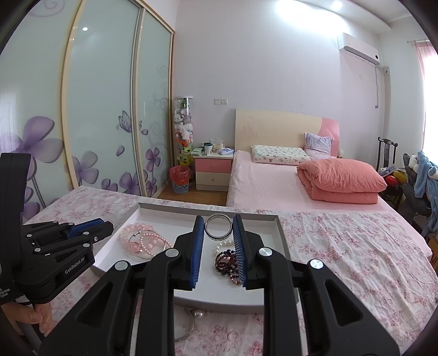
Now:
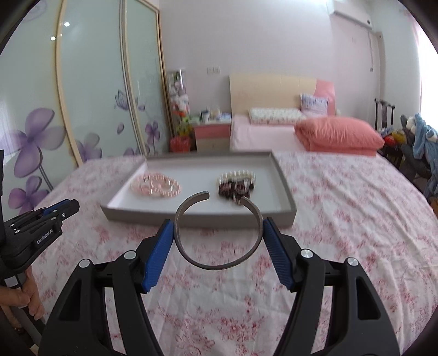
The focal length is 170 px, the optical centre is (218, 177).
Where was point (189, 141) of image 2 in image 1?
[189, 172]
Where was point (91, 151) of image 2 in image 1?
[88, 170]
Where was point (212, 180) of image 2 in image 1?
[208, 245]
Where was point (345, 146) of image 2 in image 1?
[348, 191]
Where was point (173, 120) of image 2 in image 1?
[175, 149]
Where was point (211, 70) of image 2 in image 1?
[218, 101]
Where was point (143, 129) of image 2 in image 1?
[143, 154]
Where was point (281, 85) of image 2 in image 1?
[286, 123]
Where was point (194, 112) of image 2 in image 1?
[197, 143]
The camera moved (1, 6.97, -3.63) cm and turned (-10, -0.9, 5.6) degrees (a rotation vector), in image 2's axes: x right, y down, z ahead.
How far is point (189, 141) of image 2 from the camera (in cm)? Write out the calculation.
Same point in image 1: (189, 172)
Lens distortion: small
With the camera's turn undone = (189, 172) rotated by (10, 0.9, -5.6) degrees = (189, 145)
Shift in y = 145 - 141 = 4 px, too small to triangulate
Depth by eye: about 206.8 cm
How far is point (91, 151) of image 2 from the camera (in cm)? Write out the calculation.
Same point in image 1: (88, 170)
Lens distortion: too large to triangulate
Depth by eye: about 94.6 cm
